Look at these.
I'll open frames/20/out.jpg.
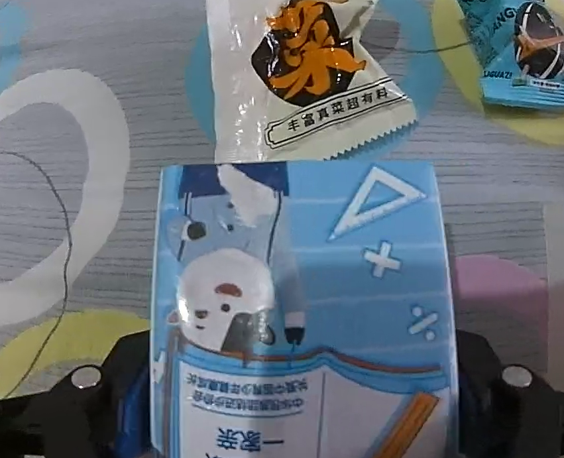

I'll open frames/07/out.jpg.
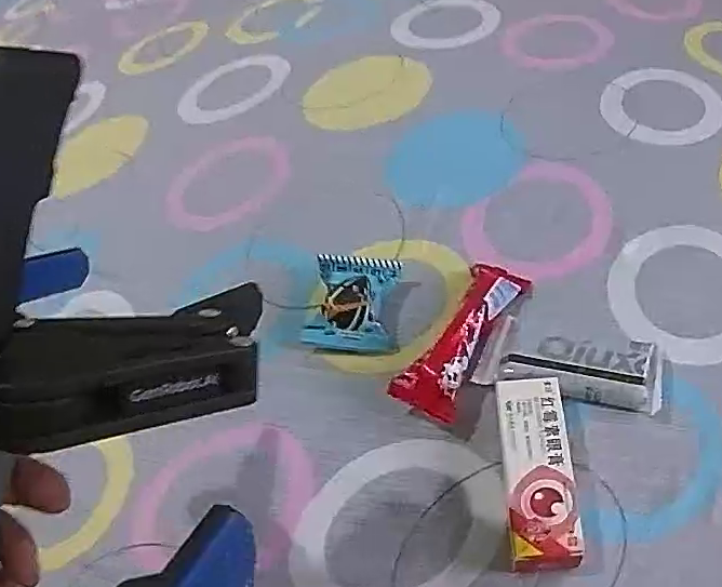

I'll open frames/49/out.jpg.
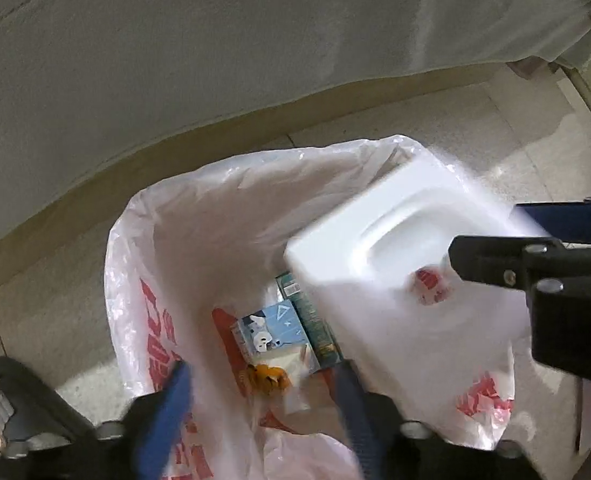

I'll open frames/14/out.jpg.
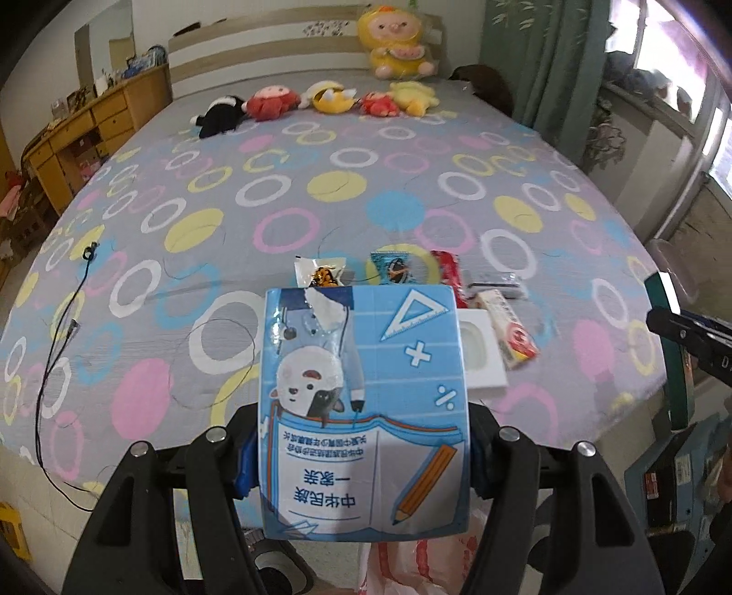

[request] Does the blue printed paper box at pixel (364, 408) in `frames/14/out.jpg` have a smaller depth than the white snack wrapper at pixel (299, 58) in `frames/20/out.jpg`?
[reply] yes
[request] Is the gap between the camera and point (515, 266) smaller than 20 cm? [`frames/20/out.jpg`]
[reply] yes
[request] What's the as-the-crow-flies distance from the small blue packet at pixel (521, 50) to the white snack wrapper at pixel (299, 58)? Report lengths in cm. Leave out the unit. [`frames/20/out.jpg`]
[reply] 8.1
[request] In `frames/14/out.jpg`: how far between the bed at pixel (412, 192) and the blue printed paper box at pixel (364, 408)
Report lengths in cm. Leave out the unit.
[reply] 47.4
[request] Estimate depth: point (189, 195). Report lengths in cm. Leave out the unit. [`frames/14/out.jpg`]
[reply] 46.7
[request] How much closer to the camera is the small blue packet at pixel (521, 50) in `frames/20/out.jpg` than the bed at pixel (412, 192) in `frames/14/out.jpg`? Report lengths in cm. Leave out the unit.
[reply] 35.8
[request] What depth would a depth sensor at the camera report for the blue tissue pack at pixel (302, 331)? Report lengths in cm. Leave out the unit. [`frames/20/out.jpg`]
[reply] 7.7
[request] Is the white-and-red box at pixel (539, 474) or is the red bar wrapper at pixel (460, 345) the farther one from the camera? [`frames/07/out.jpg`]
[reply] red bar wrapper
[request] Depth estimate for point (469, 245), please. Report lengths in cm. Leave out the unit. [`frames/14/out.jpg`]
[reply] 40.4
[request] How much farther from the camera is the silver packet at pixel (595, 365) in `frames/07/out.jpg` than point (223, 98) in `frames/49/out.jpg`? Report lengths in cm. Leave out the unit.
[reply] 15.6
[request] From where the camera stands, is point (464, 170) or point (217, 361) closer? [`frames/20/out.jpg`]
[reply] point (217, 361)
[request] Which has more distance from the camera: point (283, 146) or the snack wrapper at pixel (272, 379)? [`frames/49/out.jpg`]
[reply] point (283, 146)
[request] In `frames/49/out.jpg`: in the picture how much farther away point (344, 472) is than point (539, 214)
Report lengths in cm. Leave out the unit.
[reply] 4.1
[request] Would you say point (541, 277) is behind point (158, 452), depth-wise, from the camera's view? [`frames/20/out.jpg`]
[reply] yes
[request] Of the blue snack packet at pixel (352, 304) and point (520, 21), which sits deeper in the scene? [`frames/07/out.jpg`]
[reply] point (520, 21)
